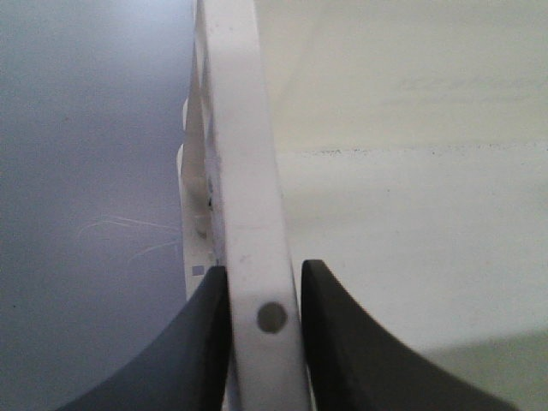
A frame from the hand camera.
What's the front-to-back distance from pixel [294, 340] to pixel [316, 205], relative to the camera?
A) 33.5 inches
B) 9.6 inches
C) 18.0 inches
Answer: B
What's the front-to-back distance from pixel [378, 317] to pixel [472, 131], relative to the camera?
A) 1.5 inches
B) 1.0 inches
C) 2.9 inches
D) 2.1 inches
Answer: D
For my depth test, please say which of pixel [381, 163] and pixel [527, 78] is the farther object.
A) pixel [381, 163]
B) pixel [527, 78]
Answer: A
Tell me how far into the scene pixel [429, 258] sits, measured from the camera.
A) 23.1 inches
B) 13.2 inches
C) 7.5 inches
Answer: B
